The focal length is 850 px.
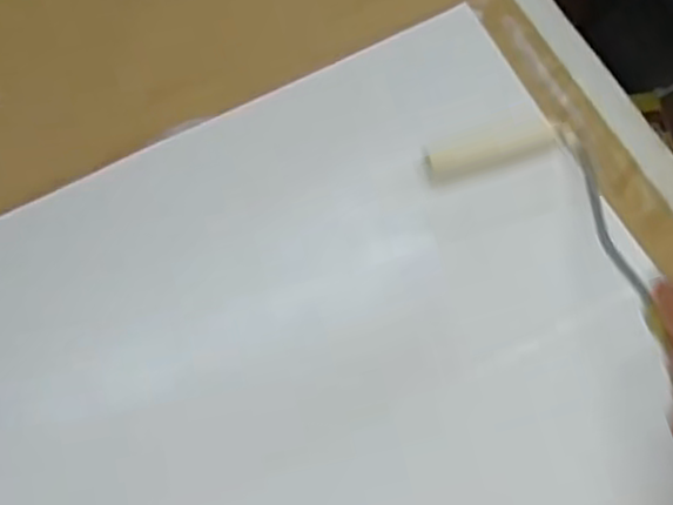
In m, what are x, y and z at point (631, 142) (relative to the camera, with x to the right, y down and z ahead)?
(0.212, -0.079, 0.608)

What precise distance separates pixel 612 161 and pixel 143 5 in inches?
14.58

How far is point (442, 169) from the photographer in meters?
0.60

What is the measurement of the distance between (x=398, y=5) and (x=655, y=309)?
12.78 inches

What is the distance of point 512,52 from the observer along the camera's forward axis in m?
0.64

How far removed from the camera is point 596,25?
3.228 feet

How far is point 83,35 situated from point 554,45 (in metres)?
0.36

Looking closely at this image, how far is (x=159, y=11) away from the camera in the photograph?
0.65m

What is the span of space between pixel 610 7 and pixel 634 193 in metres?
0.45

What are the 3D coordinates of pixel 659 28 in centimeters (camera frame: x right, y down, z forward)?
(37.2, -25.8, 96.6)

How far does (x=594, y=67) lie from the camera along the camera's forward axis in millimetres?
625

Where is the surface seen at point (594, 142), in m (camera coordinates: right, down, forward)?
(0.186, -0.079, 0.607)

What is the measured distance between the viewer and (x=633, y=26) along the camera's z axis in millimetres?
974

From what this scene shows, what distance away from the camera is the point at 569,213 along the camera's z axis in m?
0.59

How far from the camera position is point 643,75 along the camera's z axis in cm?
100.0

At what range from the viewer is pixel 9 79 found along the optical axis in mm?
626
